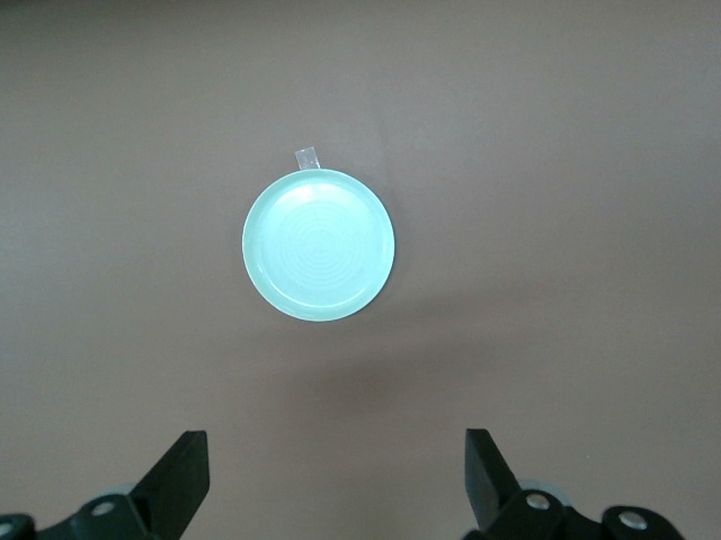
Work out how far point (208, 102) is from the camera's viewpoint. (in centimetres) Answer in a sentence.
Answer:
Point (208, 102) sits 52.1 centimetres from the camera.
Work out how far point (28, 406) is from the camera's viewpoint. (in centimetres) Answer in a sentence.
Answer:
Point (28, 406) sits 58.8 centimetres from the camera.
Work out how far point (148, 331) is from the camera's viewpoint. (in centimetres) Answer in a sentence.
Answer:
Point (148, 331) sits 56.7 centimetres from the camera.
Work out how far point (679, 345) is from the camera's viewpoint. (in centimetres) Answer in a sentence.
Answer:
Point (679, 345) sits 55.4 centimetres from the camera.
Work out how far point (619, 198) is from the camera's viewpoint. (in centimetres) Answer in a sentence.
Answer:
Point (619, 198) sits 52.7 centimetres from the camera.
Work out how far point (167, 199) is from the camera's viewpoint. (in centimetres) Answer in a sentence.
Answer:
Point (167, 199) sits 54.0 centimetres from the camera.
